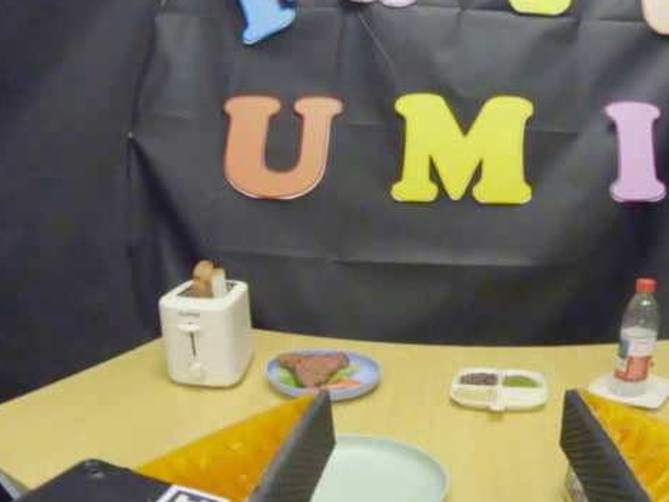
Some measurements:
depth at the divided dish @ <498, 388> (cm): 71.5
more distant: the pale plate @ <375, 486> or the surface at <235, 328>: surface at <235, 328>
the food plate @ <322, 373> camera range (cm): 78.4
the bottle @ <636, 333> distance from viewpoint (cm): 59.7
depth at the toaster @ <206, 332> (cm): 69.3
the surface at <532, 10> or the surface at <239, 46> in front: surface at <532, 10>
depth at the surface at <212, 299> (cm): 75.0
